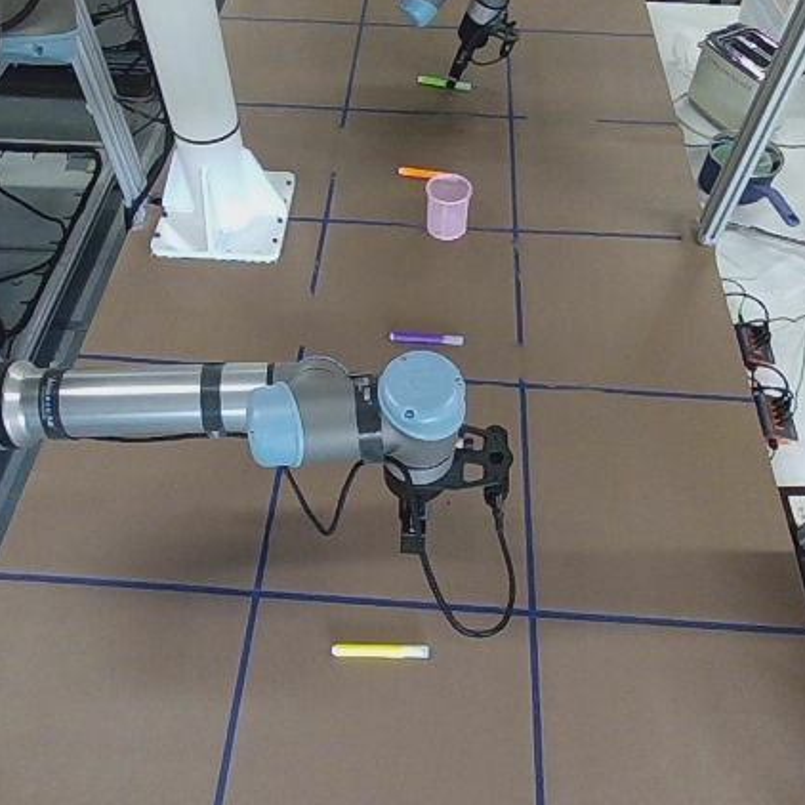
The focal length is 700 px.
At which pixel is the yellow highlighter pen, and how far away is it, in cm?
(395, 651), 97.2 cm
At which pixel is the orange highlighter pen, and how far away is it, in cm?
(403, 170), 157.4 cm
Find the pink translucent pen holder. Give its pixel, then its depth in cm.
(447, 203), 139.1 cm
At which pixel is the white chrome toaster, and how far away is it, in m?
(731, 65), 1.745 m
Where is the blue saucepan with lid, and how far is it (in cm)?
(760, 185), 160.5 cm
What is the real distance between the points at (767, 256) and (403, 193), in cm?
82.4
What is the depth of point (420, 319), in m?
1.332
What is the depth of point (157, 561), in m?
1.055
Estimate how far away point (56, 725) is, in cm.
92.5
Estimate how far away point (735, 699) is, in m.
0.943
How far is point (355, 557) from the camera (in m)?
1.059
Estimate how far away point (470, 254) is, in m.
1.429
